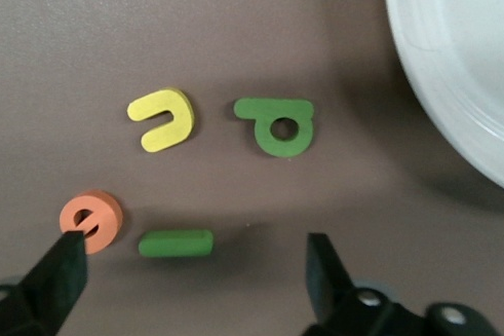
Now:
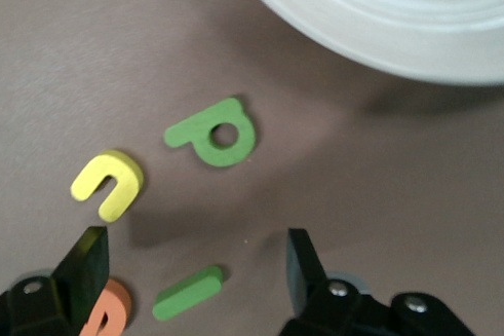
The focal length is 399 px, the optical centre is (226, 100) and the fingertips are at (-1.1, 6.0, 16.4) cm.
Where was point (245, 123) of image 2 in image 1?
[308, 128]
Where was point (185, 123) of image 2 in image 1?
[258, 102]
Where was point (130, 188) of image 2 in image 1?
[181, 132]
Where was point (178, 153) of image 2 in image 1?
[236, 123]
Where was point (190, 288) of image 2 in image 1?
[181, 241]
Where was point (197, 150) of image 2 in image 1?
[256, 129]
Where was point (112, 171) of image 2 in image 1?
[173, 109]
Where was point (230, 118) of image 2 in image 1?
[298, 118]
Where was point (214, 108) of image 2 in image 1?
[290, 102]
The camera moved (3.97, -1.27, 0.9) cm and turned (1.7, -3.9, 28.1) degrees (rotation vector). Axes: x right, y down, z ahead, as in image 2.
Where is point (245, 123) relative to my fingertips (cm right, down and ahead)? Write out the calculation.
In image 1: (308, 128)
Lens distortion: small
With the camera's turn undone = (308, 128) rotated by (-1.7, 3.9, -28.1) degrees = (342, 91)
Shift in x = 342 - 245 = 97 px
Pixels from centre = 342 - 226 = 116 px
Depth = (focal length × move right - pixels from centre × move ahead) / shift = (399 × 3.97 - 116 × 0.9) / 97 = (1584.03 - 104.4) / 97 = 1479.63 / 97 = 15.3 cm
Right of the camera = (x - centre x) × depth / focal length = (245 - 226) × 15.3 / 399 = 0.7 cm
Down from the camera = (y - centre y) × depth / focal length = (123 - 100) × 15.3 / 399 = 0.9 cm
Offset = (right, down, depth) - fingertips = (0.7, 0.9, 15.3) - (-1.1, 6.0, 16.4) = (1.8, -5.1, -1.1) cm
Between the fingers? no
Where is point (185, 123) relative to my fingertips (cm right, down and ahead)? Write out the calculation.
In image 1: (258, 102)
Lens distortion: small
With the camera's turn undone = (258, 102) rotated by (-1.7, 3.9, -28.1) degrees = (284, 91)
Shift in x = 284 - 185 = 99 px
Pixels from centre = 284 - 226 = 58 px
Depth = (focal length × move right - pixels from centre × move ahead) / shift = (399 × 3.97 - 58 × 0.9) / 99 = (1584.03 - 52.2) / 99 = 1531.83 / 99 = 15.5 cm
Right of the camera = (x - centre x) × depth / focal length = (185 - 226) × 15.5 / 399 = -1.6 cm
Down from the camera = (y - centre y) × depth / focal length = (123 - 100) × 15.5 / 399 = 0.9 cm
Offset = (right, down, depth) - fingertips = (-1.6, 0.9, 15.5) - (-1.1, 6.0, 16.4) = (-0.5, -5.1, -0.9) cm
Between the fingers? no
